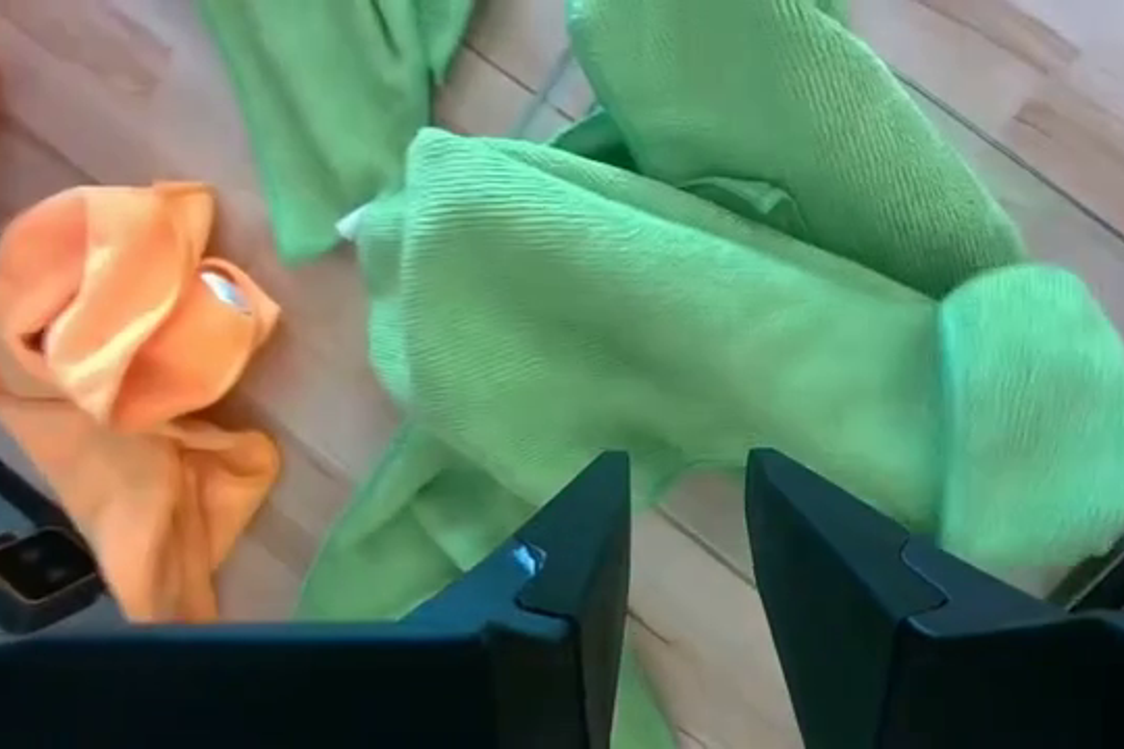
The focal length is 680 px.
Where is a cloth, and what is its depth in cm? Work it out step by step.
Position in the image: (128, 323)
Opposite edges: (128, 188), (128, 614)
Apparent size = 614 − 188 = 426 px
Physical size ≈ 21.6 cm
Depth = focal length × physical size ÷ apparent size = 680 × 21.6 ÷ 426 = 34.5 cm
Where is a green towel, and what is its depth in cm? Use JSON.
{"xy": [710, 281], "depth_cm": 20.4}
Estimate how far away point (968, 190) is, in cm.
21.6
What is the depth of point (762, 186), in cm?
22.1
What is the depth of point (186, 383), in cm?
33.8
